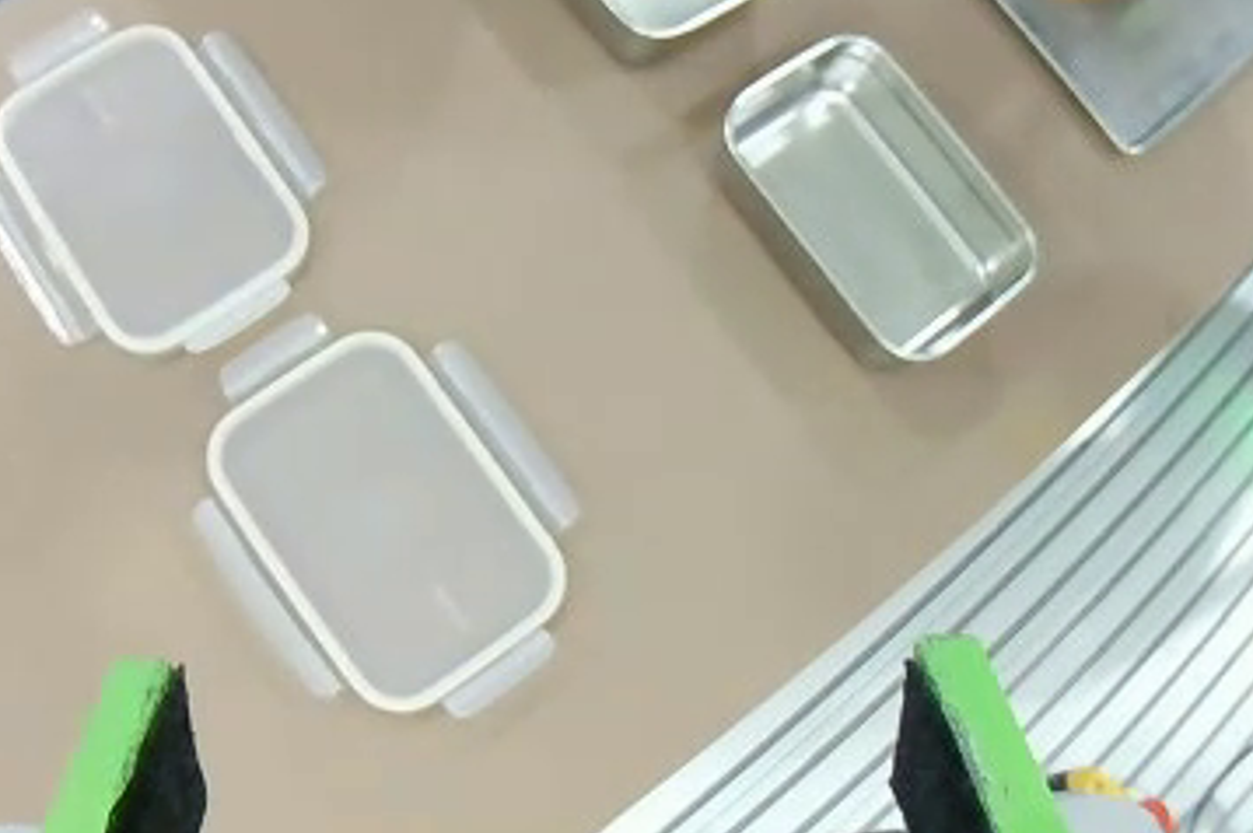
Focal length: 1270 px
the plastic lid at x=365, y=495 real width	133 mm
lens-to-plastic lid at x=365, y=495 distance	666 mm
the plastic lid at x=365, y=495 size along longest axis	187 mm
